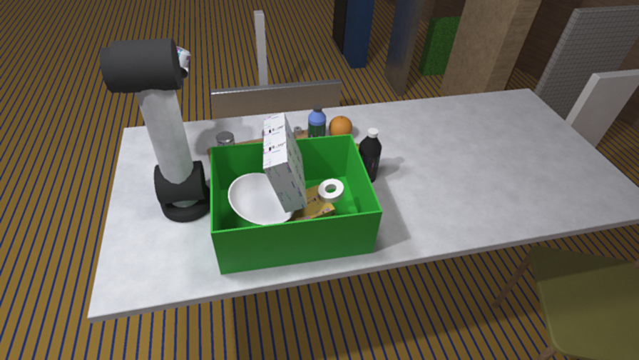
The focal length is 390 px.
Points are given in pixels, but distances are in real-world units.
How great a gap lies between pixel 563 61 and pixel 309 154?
4.794 ft

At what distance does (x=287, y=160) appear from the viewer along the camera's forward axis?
86.8 centimetres

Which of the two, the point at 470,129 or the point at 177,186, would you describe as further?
the point at 470,129

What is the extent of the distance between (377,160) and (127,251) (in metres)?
0.737

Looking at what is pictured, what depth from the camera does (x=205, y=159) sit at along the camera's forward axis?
129.4cm

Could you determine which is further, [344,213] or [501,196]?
[501,196]

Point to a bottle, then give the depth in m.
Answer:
(317,122), 1.304 m

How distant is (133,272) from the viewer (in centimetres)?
98.7

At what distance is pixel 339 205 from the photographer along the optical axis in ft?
3.839

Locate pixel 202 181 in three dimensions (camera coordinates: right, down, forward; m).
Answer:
(-0.319, 0.003, 1.071)

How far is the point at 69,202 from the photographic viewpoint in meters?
2.245

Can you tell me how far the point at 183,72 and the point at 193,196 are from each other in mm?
358

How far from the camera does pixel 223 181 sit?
3.843ft

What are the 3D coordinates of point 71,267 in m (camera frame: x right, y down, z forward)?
(-1.228, 0.433, 1.949)

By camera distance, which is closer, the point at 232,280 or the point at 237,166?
the point at 232,280

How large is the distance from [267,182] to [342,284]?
1054 millimetres

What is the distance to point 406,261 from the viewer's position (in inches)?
41.29

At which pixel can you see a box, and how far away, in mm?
(284,163), 867 mm

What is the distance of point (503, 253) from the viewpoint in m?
2.118
